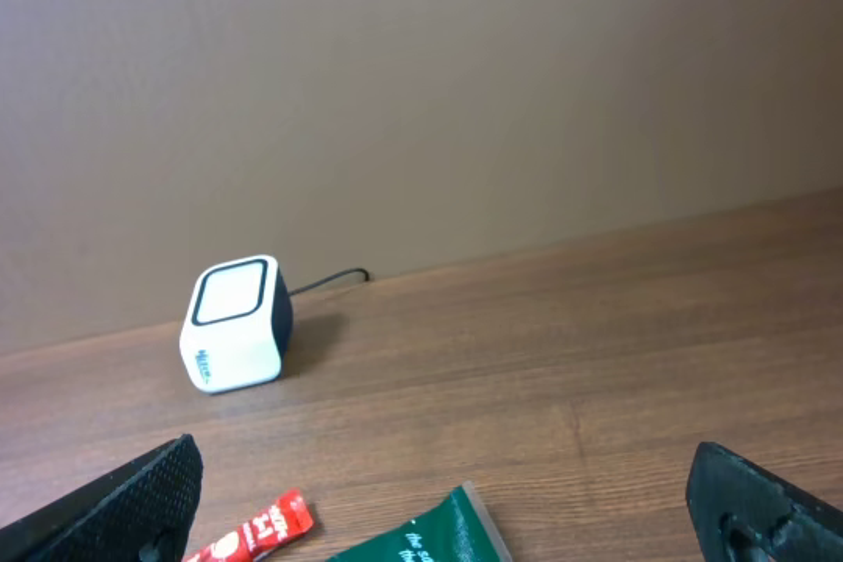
Prompt: Flicking between left and right images of a stereo camera here, which would appear to jump less: the small red-and-white packet at (x=281, y=522) or the white barcode scanner?
Response: The white barcode scanner.

Prompt: Would the white barcode scanner take up less of the picture if it were relocated to the small red-and-white packet at (x=281, y=522)'s position?
Response: No.

Prompt: If a hook dragged the white barcode scanner horizontally until it reached the nearer side edge of the picture, would it move left or right?
Response: Left.

Prompt: Would the small red-and-white packet at (x=281, y=522) be in the half of this photo touching the neighbouring image if the neighbour went on the left?
Response: Yes.

